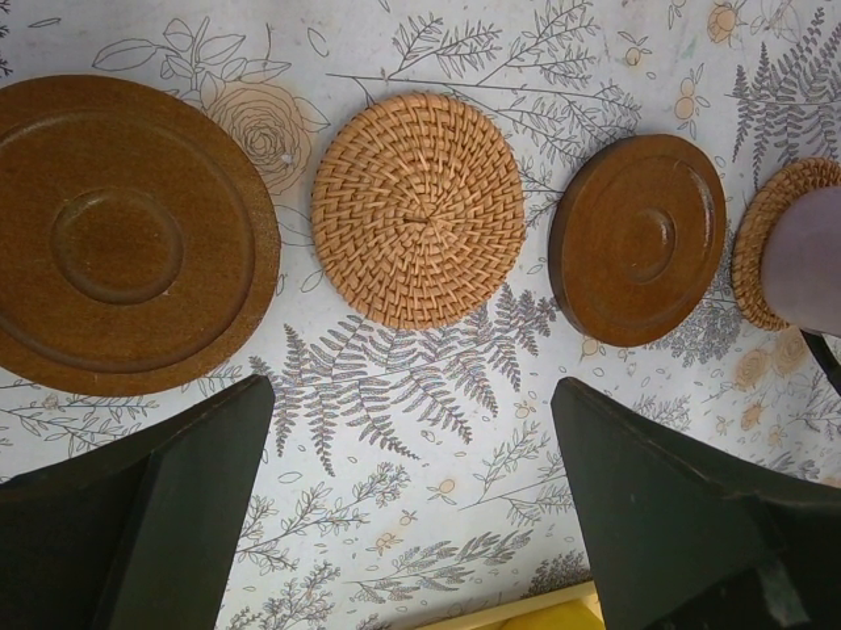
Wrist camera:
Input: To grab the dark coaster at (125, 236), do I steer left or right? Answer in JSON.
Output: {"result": "left"}
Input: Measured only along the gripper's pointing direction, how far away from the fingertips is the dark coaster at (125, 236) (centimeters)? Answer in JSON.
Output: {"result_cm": 5.6}
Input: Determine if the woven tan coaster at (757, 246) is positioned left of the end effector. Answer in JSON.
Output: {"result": false}
